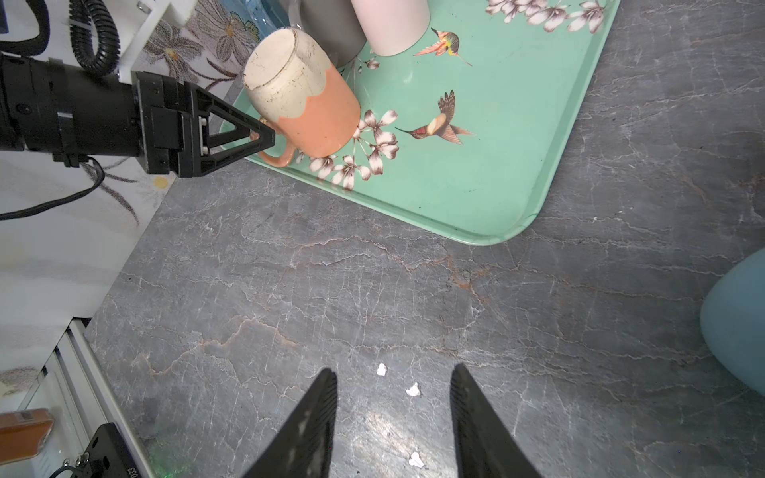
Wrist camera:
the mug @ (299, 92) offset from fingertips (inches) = left: 3, up: 3, forward: 9
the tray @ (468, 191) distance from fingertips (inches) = 7
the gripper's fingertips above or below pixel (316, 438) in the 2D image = above
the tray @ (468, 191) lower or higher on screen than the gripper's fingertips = higher
